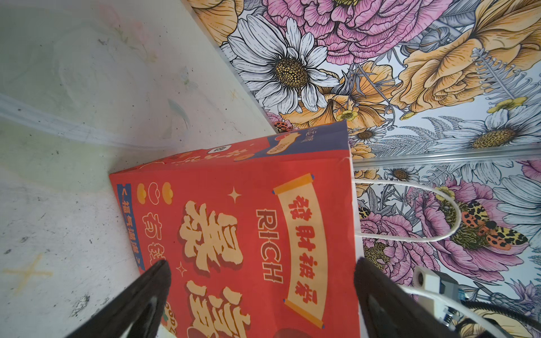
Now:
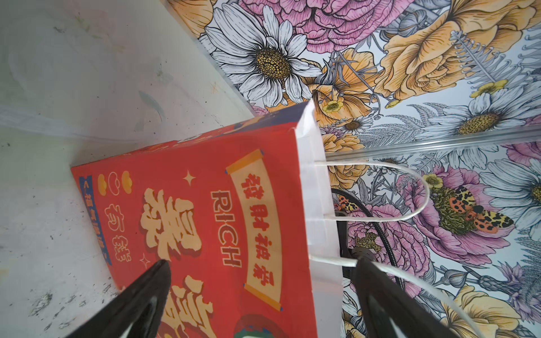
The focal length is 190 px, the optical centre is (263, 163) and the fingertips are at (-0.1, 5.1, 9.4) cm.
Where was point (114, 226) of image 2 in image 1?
[151, 233]
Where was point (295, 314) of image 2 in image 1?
[338, 333]
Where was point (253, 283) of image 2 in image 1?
[294, 299]
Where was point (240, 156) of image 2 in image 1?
[289, 179]
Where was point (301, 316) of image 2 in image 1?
[344, 336]
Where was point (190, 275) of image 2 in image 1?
[228, 287]
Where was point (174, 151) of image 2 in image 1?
[221, 168]
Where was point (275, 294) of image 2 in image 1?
[317, 312]
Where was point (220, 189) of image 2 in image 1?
[266, 208]
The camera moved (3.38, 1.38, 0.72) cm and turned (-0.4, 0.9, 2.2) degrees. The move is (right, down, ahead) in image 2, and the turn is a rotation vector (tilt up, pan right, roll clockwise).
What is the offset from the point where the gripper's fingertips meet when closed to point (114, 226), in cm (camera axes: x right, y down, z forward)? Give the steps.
In image 1: (151, 233)
Lens distortion: small
Corrected for the turn = (151, 233) rotated by (0.4, -0.9, -2.2) degrees = (150, 236)
Parallax in x = 150 − 114 = 36 px
Pixels from centre = 150 − 263 = -113 px
Depth = (focal length × move right − pixels from centre × move ahead) / parallax = (190 × 3.38 − (-113) × 0.72) / 36 = (642.2 − (-81.36)) / 36 = 723.56 / 36 = 20.1 cm
Right of the camera ≈ -15.8 cm
Down from the camera ≈ 6.3 cm
Offset = (right, down, depth) − fingertips = (-15.8, 6.3, 20.1) − (-0.1, 5.1, 9.4) = (-15.7, 1.2, 10.7) cm
If I closed now, would that point be between the fingertips? no
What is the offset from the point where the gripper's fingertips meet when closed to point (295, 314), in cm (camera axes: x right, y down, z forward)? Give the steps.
In image 1: (338, 333)
Lens distortion: small
Corrected for the turn = (338, 333) rotated by (0.4, -0.9, -2.2) degrees = (340, 327)
Parallax in x = 340 − 295 = 45 px
Pixels from centre = 340 − 263 = 77 px
Depth = (focal length × move right − pixels from centre × move ahead) / parallax = (190 × 3.38 − 77 × 0.72) / 45 = (642.2 − 55.44) / 45 = 586.76 / 45 = 13.0 cm
Right of the camera ≈ 2.2 cm
Down from the camera ≈ 9.7 cm
Offset = (right, down, depth) − fingertips = (2.2, 9.7, 13.0) − (-0.1, 5.1, 9.4) = (2.3, 4.6, 3.6) cm
If I closed now, would that point be between the fingertips? no
